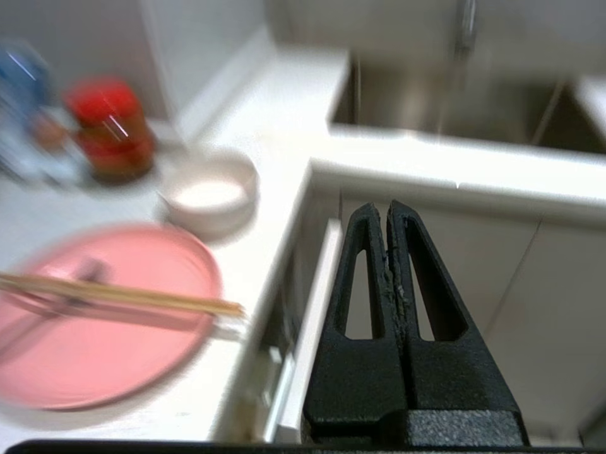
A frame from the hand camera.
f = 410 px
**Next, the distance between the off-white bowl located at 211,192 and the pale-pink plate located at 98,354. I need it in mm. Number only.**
231

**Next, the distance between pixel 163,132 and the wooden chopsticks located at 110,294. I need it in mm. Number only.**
273

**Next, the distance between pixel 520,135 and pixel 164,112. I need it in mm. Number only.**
872

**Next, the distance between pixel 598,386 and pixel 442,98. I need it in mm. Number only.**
792

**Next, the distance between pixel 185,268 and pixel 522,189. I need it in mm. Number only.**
488

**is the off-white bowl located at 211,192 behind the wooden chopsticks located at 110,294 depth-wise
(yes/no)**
Yes

